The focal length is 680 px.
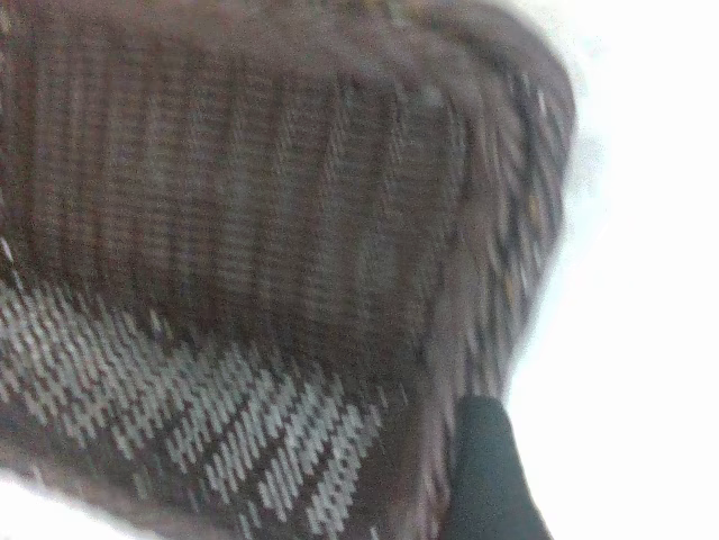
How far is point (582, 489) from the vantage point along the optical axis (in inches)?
11.02

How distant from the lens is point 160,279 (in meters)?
0.331

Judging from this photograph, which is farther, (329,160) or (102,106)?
(102,106)

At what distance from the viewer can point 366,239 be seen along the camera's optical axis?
0.283 m

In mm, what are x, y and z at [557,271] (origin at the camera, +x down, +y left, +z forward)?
(-2, -77, 260)

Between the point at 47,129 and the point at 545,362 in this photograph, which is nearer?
the point at 545,362

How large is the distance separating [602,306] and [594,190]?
4.4 centimetres

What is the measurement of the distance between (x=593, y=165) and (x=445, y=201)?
0.179 ft

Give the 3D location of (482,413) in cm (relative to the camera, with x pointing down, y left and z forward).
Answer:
(2.3, -2.2, 11.6)

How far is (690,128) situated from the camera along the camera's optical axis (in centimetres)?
23.1

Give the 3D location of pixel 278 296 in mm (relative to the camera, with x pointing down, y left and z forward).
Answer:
(9, 34, 308)

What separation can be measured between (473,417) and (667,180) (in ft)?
0.530

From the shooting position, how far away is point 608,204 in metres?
0.247

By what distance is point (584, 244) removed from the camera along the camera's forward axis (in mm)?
254

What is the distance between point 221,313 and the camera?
0.322 m

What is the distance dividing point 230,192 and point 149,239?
0.173ft

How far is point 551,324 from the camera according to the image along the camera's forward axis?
26.6 centimetres

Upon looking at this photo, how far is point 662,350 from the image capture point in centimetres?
25.3

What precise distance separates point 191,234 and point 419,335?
0.116 metres

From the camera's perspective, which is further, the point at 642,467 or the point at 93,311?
the point at 93,311

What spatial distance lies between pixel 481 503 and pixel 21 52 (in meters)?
0.325
